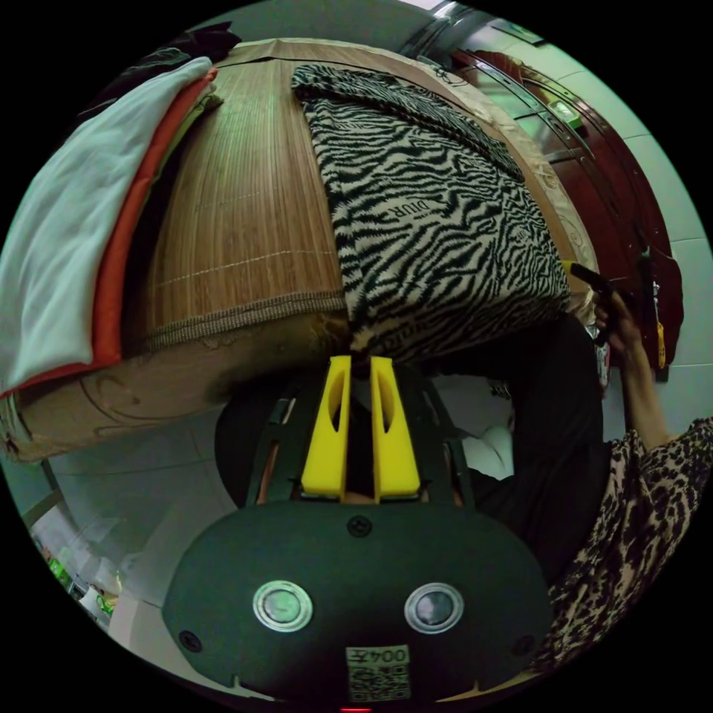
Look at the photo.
Query: How much distance separates the camera from the point at 190,468, in centimetres?
Result: Its depth is about 64.6 centimetres.
Query: Is the point at 479,259 or the point at 347,258 the nearer one?
Result: the point at 347,258
Query: Is the point at 364,244 less than 9.7 centimetres out from the lens?
Result: no
Query: How far away from the viewer does the point at 518,493 sit, in centimetres?
Result: Looks like 22.6 centimetres.
Query: Let me check the distance from the point at 364,244 to the point at 190,468. In centimetres, please.
Result: I get 101.2 centimetres.
Query: Check which of the point at 192,381 and the point at 432,310 is farther from the camera.
Result: the point at 432,310
Query: Measure the point at 479,259 to the point at 192,381, straight line. In centimetres, please.
Result: I'd say 37.5 centimetres.
